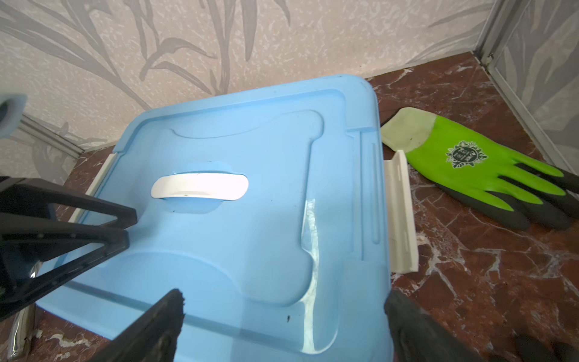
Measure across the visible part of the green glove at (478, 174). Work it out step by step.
Real size ≈ 9.6 cm
Opposite edges: (466, 204), (493, 141)
Size in the image = √((493 − 466)² + (204 − 141)²) = 69 px
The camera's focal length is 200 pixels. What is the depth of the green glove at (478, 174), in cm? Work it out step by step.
Depth = focal length × real size ÷ size in the image = 200 × 9.6 ÷ 69 = 27.8 cm
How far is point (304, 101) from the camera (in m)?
0.207
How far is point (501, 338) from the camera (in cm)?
21.4
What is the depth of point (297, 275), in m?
0.134
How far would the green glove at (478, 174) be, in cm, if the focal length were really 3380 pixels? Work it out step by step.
Depth = focal length × real size ÷ size in the image = 3380 × 9.6 ÷ 69 = 470.3 cm
